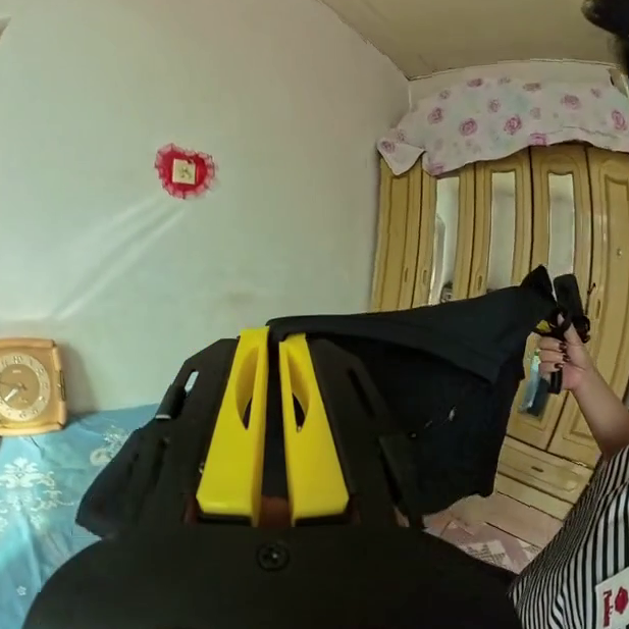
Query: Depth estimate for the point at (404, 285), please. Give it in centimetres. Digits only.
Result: 236.4
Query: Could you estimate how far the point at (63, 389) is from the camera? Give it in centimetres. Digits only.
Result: 95.4
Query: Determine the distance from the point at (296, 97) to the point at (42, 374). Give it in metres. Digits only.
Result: 2.149
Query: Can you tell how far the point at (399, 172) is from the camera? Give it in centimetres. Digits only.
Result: 222.4
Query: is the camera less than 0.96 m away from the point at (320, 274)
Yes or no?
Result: No
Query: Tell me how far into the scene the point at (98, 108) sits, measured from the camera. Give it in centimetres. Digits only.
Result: 88.8
